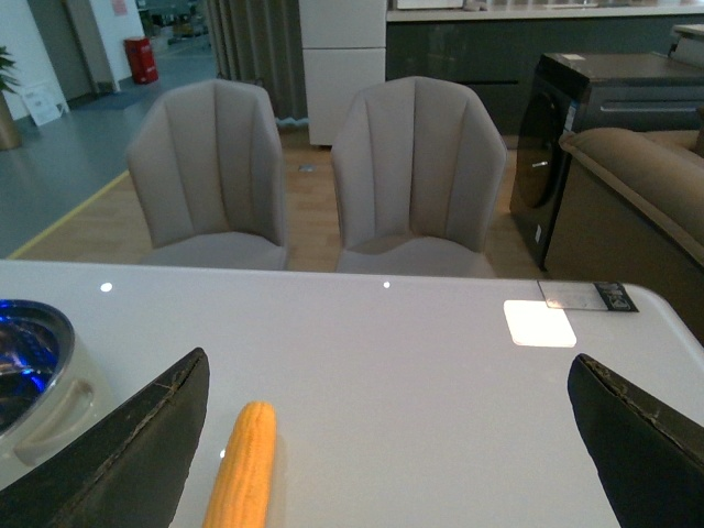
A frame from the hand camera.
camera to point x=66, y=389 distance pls 38.6 cm
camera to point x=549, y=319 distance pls 66.1 cm
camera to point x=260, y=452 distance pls 42.5 cm
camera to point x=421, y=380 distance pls 56.4 cm
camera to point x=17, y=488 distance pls 6.1 cm
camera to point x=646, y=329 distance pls 63.7 cm
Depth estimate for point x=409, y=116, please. 112.5 cm
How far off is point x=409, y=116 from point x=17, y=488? 116.2 cm
